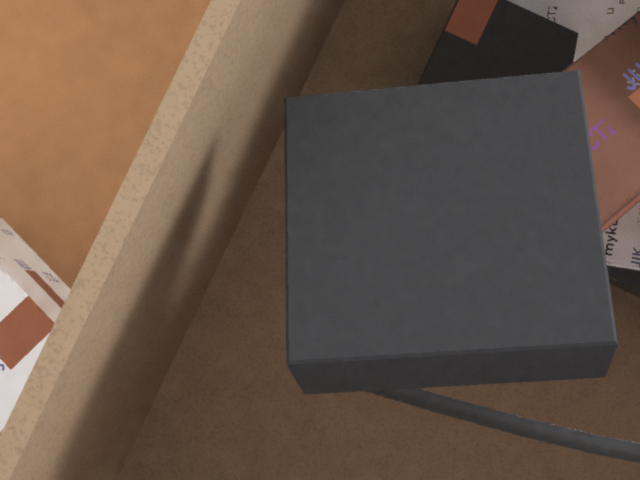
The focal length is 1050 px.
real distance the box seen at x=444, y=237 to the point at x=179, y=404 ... 0.224 m.
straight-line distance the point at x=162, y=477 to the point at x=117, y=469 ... 0.023 m.
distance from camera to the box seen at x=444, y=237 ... 0.271 m.
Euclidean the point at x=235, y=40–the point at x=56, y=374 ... 0.094 m.
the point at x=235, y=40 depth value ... 0.268 m.
